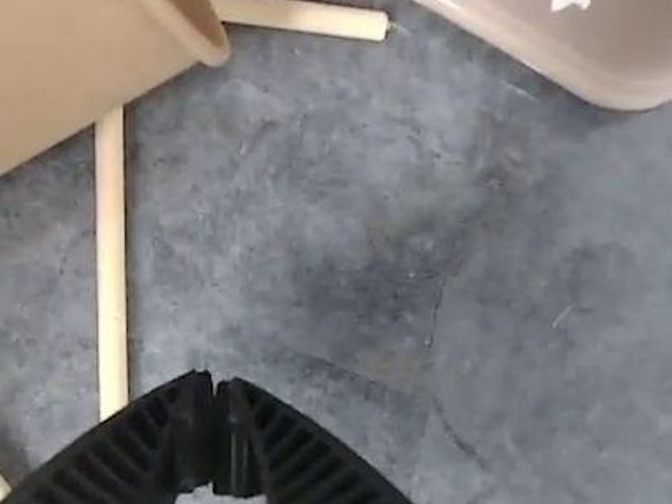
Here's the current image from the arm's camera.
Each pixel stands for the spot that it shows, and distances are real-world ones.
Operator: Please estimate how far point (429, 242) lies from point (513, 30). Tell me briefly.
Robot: Roughly 4.4 cm.
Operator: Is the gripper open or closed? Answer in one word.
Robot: Closed
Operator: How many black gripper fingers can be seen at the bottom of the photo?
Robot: Two
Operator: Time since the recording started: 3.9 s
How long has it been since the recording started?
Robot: 3.9 seconds
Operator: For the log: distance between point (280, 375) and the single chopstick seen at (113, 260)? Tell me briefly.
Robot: Straight line: 4.3 cm.
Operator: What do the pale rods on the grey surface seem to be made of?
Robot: Light-coloured wood
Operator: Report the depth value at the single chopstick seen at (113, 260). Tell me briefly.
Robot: 15.3 cm or so.
